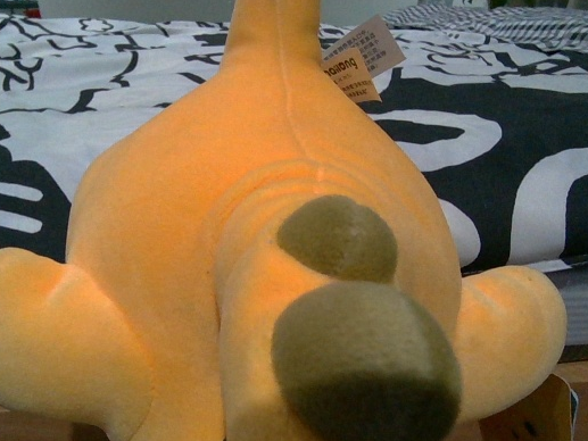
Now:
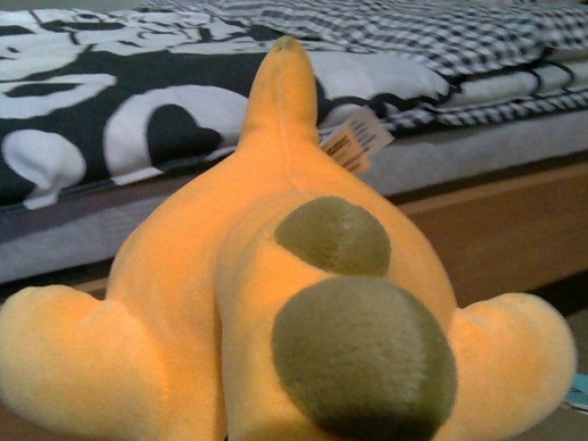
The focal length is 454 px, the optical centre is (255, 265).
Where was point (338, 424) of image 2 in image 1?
on the gripper
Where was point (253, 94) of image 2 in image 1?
moved
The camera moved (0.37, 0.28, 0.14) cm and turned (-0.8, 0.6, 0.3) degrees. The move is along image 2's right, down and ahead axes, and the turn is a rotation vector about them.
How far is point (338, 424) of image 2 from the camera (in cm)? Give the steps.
Match in image 1: it moves with the camera, so can't triangulate
Depth: about 5.5 cm
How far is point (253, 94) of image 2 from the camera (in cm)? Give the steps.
Match in image 1: it moved, so can't triangulate
Depth: about 18.7 cm
